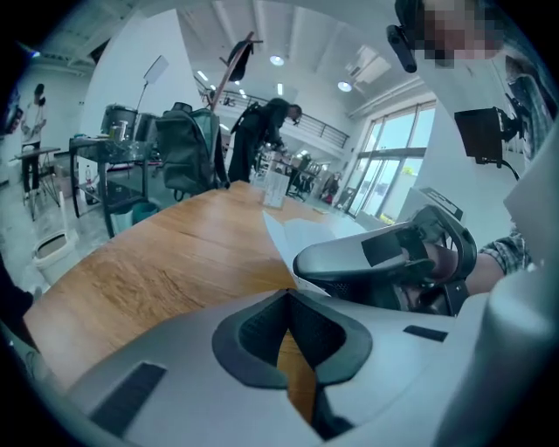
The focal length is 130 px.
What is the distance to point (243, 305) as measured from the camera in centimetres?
7.7

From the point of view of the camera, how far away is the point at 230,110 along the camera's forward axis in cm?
473.1

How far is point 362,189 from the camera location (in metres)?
4.35

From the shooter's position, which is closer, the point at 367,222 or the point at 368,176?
the point at 367,222

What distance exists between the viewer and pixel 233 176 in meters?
1.52

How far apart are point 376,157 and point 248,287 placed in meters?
5.56

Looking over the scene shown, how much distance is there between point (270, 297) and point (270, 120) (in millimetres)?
1762

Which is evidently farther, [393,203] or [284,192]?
[393,203]

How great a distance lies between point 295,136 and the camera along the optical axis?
5.37 metres

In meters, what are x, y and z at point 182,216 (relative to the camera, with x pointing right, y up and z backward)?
(-0.231, 0.017, -0.261)

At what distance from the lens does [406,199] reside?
240.5 centimetres

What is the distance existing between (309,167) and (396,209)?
277.7 cm

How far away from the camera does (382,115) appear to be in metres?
3.62

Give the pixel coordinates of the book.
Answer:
(306, 233)

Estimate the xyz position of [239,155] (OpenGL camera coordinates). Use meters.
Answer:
(-0.516, 0.793, -1.413)

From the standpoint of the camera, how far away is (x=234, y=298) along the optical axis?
150 mm

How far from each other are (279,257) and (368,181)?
5.21 metres
